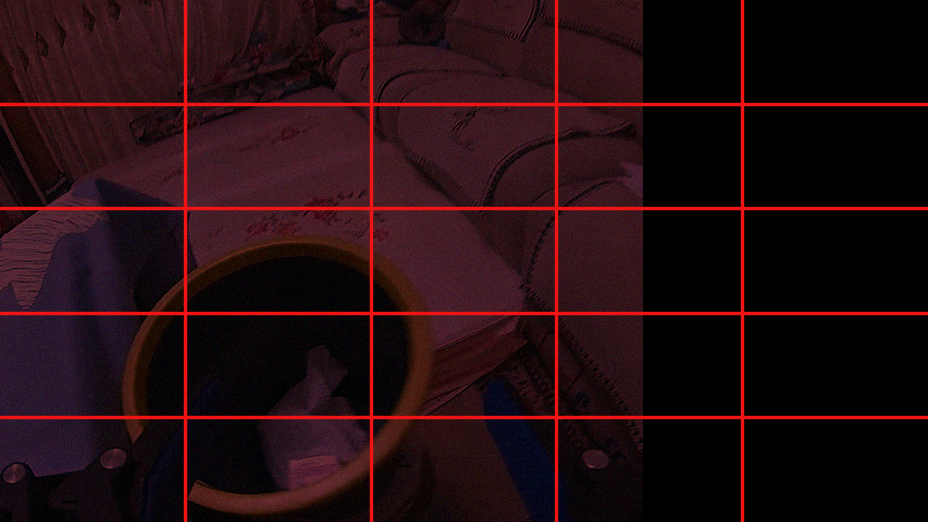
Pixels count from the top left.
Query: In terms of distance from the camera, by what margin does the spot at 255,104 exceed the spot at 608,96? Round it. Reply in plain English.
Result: The gap is 56 inches.
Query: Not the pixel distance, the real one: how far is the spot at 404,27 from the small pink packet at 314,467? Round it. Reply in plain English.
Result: About 81 inches.
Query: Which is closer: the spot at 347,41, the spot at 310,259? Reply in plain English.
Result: The spot at 310,259 is closest.
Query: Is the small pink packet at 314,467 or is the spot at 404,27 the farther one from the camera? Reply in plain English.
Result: That would be the spot at 404,27.
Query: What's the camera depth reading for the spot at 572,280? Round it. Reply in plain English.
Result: Close to 23 inches.
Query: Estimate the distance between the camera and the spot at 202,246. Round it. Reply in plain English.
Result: Close to 49 inches.
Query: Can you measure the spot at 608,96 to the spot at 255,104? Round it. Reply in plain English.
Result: 79 inches
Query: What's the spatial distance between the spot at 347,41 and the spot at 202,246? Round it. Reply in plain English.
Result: I'd say 52 inches.
